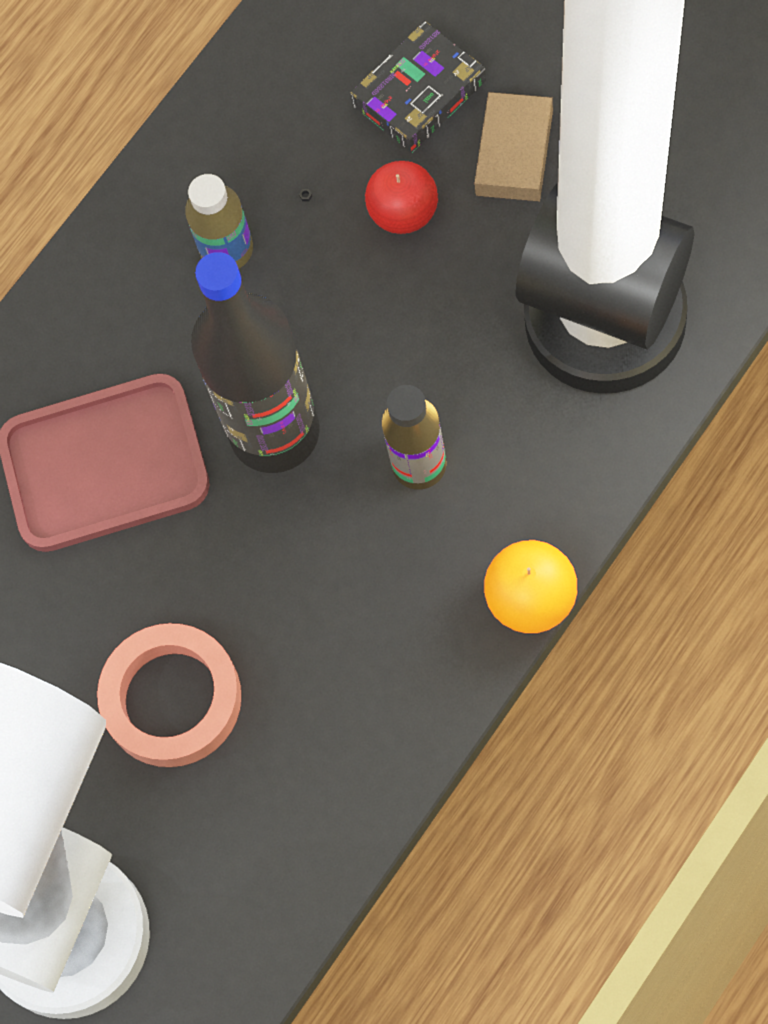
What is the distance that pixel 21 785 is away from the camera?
44.29 inches

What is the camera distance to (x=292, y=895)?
5.914ft

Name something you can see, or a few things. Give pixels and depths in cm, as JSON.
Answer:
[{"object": "tray", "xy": [103, 462], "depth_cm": 194.0}]

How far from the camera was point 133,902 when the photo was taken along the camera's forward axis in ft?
5.829

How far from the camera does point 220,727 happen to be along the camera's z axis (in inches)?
72.02

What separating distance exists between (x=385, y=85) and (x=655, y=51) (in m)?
0.508

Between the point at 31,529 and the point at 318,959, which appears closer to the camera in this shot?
the point at 318,959

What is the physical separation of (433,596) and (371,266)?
0.301 metres

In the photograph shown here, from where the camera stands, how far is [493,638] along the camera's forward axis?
1.859 m

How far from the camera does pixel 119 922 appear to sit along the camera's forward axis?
177.2 cm

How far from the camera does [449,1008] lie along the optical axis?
2497mm

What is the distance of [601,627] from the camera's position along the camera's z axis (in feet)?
8.620

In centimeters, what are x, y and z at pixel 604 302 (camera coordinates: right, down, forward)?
(17.1, -16.2, 180.4)

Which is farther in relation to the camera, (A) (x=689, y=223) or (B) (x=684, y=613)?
(B) (x=684, y=613)

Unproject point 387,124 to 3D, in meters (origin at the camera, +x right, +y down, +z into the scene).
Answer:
(0.003, -0.333, 2.006)

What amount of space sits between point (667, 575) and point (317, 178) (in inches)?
32.07

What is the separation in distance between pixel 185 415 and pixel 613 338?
14.16 inches

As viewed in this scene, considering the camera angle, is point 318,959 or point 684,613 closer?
point 318,959
